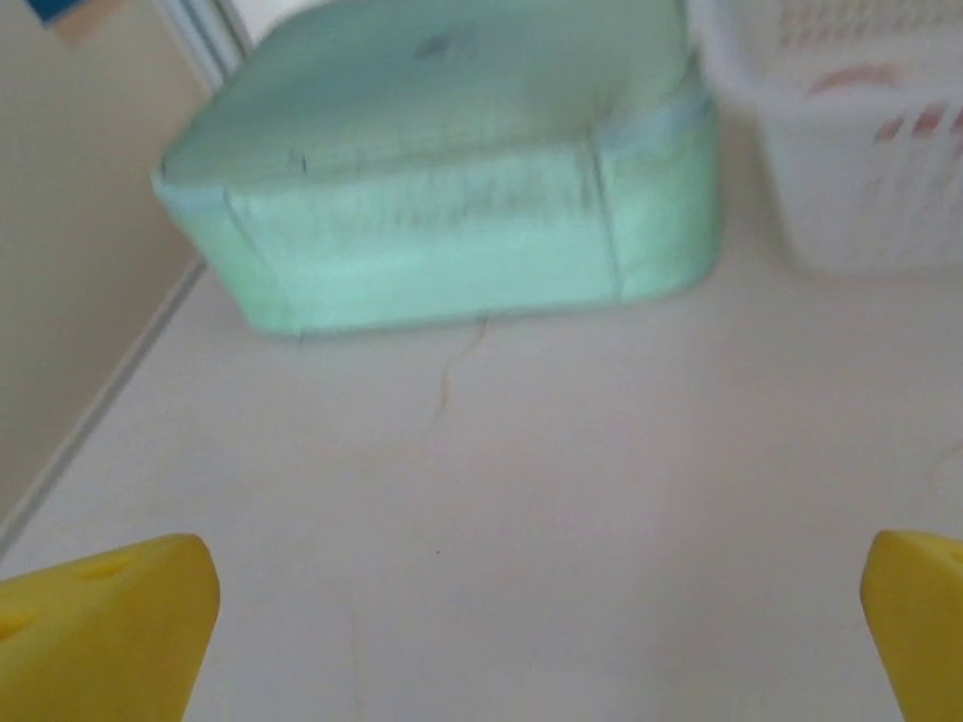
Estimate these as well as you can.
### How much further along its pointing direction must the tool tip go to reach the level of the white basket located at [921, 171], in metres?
0.138 m

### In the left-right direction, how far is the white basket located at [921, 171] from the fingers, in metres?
right 0.124 m

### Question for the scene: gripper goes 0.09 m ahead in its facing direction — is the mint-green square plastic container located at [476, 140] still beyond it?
yep

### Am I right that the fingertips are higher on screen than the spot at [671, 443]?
nope

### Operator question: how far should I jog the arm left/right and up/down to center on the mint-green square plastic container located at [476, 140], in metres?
left 0.022 m / up 0.029 m

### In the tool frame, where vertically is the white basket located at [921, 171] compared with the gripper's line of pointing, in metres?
up 0.028 m

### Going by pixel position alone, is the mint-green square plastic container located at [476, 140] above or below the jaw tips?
above

